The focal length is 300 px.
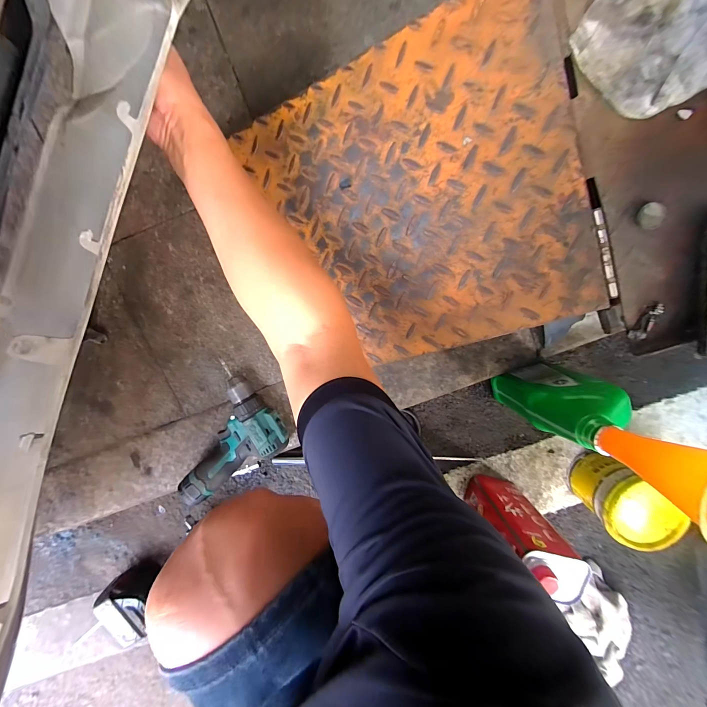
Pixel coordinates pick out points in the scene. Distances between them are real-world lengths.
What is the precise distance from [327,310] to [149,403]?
440 millimetres

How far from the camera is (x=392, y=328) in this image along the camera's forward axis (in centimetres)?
42.2

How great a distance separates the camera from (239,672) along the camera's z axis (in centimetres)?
19.5

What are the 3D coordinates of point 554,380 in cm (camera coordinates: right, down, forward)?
(29.6, 3.9, 44.3)

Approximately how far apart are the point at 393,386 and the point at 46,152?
1.580 feet

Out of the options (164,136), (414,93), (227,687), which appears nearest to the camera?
(227,687)

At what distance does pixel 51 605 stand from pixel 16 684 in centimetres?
19.7

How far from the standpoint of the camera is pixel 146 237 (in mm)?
468

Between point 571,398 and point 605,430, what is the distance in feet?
0.249

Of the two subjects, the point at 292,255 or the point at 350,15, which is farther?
the point at 350,15

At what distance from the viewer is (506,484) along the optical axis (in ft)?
1.883

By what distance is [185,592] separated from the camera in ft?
0.672

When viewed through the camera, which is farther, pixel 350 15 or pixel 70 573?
pixel 70 573

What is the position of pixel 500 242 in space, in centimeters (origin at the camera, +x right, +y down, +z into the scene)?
(17.7, -13.4, 36.3)

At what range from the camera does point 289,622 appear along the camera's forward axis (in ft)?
0.689

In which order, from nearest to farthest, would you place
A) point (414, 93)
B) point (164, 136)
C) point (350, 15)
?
point (164, 136), point (414, 93), point (350, 15)

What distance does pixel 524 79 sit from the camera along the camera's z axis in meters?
0.316

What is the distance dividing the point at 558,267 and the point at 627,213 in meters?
0.081

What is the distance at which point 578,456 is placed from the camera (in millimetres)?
569

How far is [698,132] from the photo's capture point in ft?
1.016

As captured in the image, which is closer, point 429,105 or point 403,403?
point 429,105

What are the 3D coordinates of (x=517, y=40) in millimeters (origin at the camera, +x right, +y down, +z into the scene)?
(169, -322, 310)

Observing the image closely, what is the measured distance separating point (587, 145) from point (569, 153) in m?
0.021
